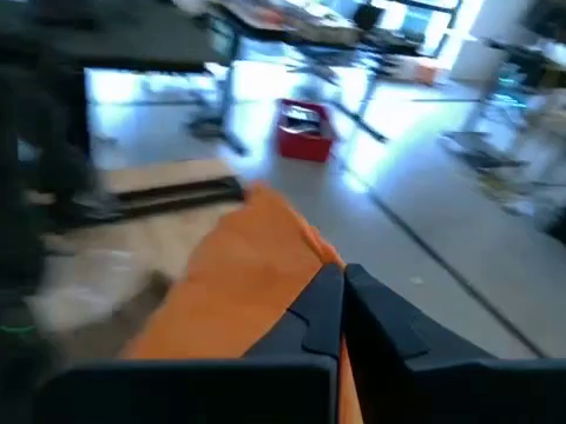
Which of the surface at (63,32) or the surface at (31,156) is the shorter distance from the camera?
the surface at (31,156)
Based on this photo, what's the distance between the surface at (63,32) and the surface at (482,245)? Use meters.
2.50 m
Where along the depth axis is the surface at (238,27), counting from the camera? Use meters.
2.24 m
